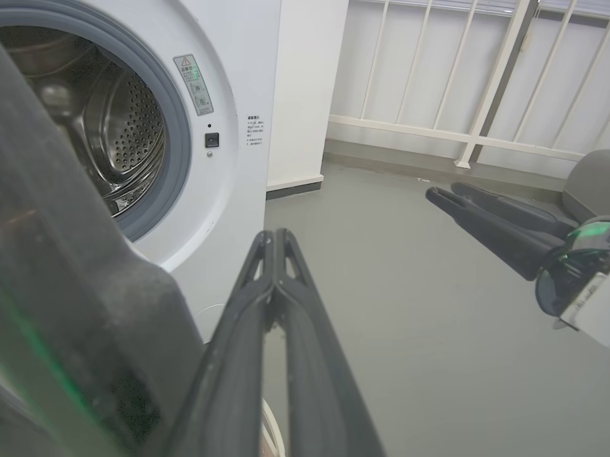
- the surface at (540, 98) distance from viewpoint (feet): 6
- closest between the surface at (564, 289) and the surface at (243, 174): surface at (564, 289)
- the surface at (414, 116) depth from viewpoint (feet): 7
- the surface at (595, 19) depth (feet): 5
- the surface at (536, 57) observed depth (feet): 6
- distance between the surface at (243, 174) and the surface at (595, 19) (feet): 7
